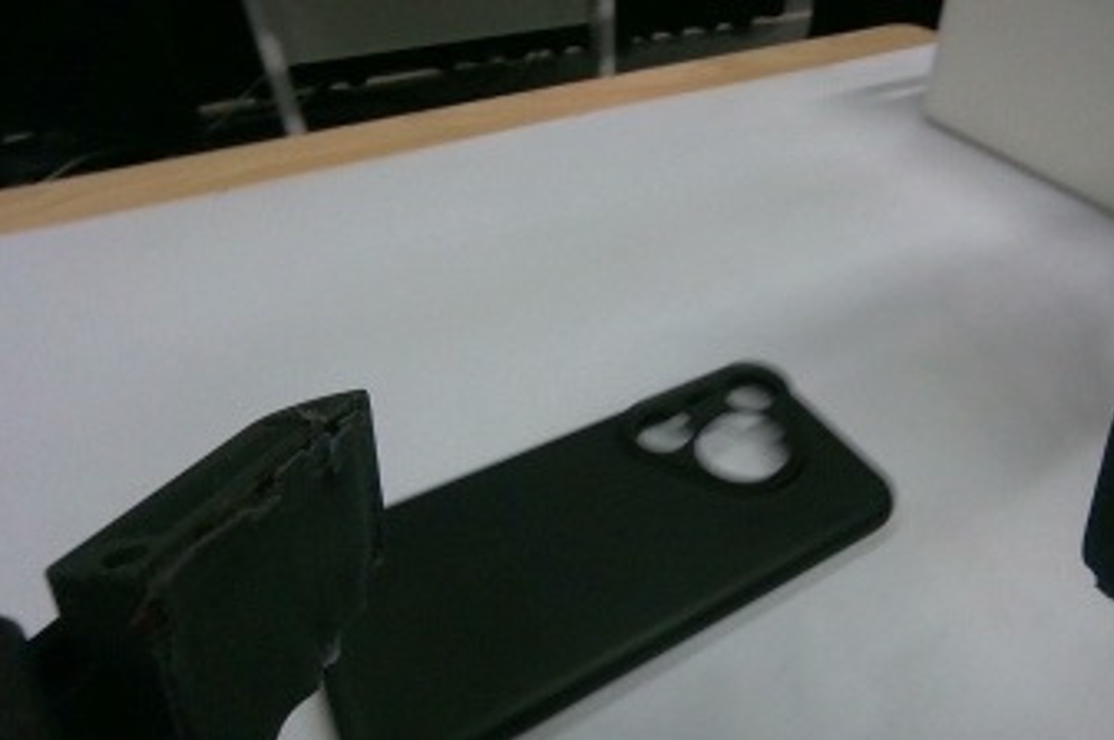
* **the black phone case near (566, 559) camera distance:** 19.2 cm
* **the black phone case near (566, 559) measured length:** 15.7 cm
